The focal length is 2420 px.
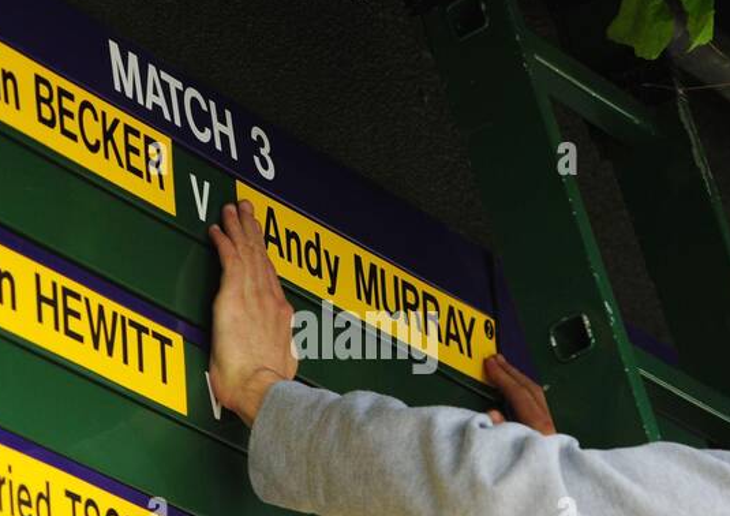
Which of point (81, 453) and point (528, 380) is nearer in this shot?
point (81, 453)

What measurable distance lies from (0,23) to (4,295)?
39 centimetres

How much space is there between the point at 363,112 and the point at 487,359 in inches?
17.6

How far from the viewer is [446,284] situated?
12.9 feet

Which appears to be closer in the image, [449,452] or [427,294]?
[449,452]

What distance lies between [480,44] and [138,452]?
848 mm

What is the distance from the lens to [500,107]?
3552mm

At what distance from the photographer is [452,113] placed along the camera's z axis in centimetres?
368

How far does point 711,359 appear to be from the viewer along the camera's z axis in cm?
400

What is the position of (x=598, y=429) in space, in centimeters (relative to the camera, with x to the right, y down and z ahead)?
(32, 24, 333)

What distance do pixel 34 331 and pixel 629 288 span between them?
1.76 meters

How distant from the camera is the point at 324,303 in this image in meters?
3.60

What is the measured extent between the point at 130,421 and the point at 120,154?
1.25ft

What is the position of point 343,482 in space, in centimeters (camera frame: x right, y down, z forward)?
(-3, 28, 305)

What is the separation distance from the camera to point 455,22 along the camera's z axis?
3615mm

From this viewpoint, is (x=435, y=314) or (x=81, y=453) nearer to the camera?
(x=81, y=453)

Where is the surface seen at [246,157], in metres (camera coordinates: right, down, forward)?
(-0.17, -0.15, 3.55)

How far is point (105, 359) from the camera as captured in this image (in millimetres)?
3154

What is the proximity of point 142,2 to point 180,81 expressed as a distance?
0.46 feet

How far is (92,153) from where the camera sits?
10.7ft

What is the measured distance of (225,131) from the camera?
3531 millimetres
